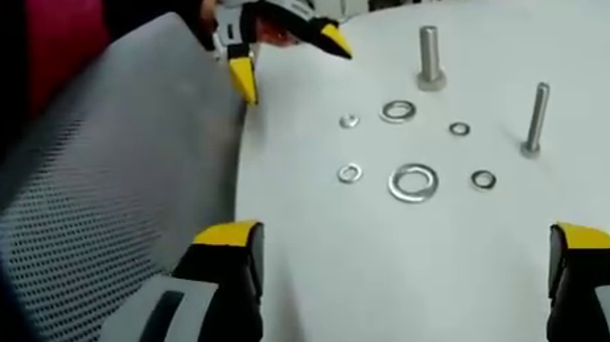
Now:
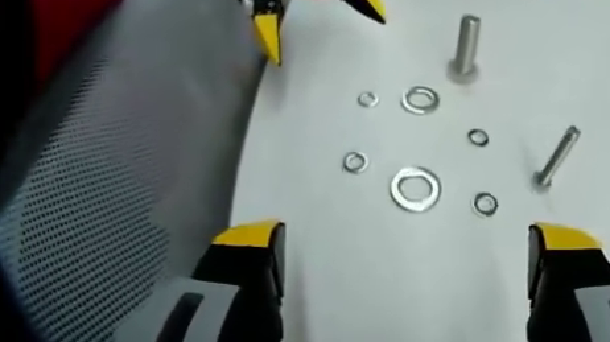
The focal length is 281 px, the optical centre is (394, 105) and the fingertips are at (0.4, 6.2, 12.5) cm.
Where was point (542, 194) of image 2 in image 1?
[534, 159]
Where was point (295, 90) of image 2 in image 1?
[276, 129]
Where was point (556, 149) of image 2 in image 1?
[534, 112]
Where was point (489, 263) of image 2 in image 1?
[501, 230]
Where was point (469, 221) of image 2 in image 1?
[470, 198]
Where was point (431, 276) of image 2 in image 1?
[440, 254]
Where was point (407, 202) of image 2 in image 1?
[407, 195]
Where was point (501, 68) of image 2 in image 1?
[466, 70]
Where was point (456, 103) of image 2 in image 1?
[431, 107]
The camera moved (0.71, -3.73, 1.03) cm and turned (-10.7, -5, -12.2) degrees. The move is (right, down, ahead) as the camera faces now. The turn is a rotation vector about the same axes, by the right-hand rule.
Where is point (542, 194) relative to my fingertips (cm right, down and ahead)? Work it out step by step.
Match in image 1: (534, 159)
Lens distortion: too large to triangulate
Estimated depth ≈ 18.5 cm
Right of the camera ≈ 11.2 cm
Down from the camera ≈ 6.8 cm
From the fingertips = (right, down, depth) − fingertips = (11.2, 6.8, 18.5) − (0.4, 6.2, 12.5) = (10.8, 0.6, 6.0) cm
If I closed now, would that point be between the fingertips? no
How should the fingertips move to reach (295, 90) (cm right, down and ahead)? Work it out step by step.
Match in image 1: (276, 129)
Lens distortion: small
Without the rotation = (276, 129) rotated by (10.7, 5, 12.2) degrees = (306, 54)
Parallax in y = 54 − 90 = -36 px
Pixels from centre = 54 − 105 = -51 px
Depth = (focal length × move down − pixels from centre × move ahead) / parallax = (281 × (-3.73) − (-51) × 1.03) / (-36) = (-1048.13 − (-52.53)) / (-36) = -995.6 / (-36) = 27.7 cm
Right of the camera ≈ -10.3 cm
Down from the camera ≈ -1.6 cm
From the fingertips = (right, down, depth) − fingertips = (-10.3, -1.6, 27.7) − (0.4, 6.2, 12.5) = (-10.7, -7.8, 15.2) cm
If I closed now, would that point be between the fingertips? no
